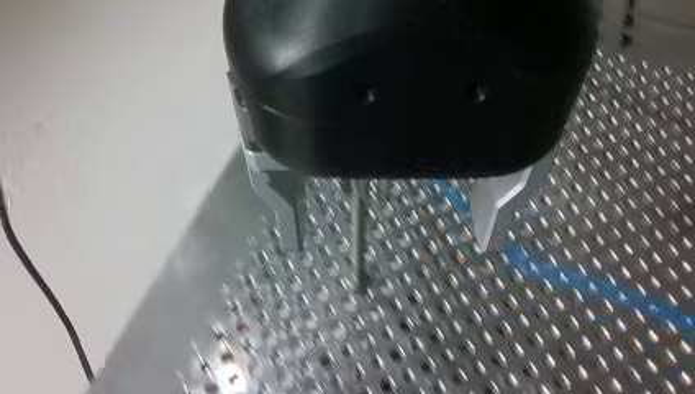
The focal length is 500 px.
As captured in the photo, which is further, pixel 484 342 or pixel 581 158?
pixel 581 158

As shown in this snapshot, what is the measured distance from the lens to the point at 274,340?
32.5 centimetres

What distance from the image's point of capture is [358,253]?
322mm

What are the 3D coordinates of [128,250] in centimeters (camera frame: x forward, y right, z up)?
(37.5, -16.7, -3.2)

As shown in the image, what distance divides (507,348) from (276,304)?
6.06 inches

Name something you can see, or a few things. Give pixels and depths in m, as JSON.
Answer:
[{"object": "post", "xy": [358, 247], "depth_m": 0.320}]

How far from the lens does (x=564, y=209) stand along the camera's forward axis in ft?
1.234

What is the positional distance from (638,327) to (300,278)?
0.226 m

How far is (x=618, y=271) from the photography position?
1.145 ft

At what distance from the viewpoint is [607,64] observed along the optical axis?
1.514ft

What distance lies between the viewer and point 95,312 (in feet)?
1.146

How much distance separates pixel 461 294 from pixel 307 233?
118 mm

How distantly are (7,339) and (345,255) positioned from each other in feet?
0.783

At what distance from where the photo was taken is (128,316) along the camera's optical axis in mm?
346

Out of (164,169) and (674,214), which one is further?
(164,169)

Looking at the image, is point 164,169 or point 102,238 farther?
point 164,169

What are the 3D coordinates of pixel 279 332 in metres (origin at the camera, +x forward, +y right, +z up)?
(0.328, -0.047, -0.082)

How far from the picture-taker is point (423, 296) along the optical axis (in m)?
0.340
